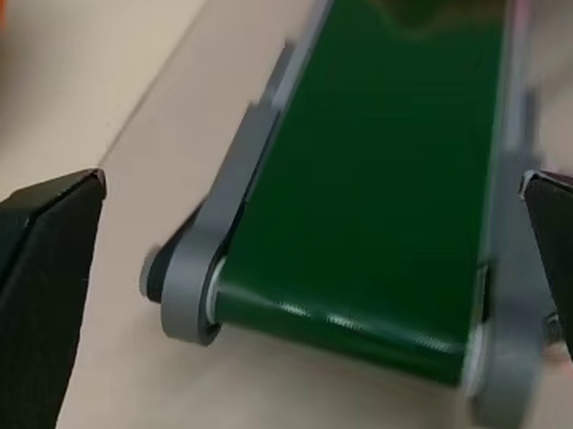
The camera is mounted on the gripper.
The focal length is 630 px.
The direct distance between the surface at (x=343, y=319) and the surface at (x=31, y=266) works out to 5.6 in.
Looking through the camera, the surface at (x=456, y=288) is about 8.0 in away.
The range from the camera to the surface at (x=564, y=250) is 3.7 in.
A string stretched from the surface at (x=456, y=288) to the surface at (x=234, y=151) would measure 3.7 in.
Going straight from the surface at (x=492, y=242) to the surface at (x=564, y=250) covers 4.6 in.
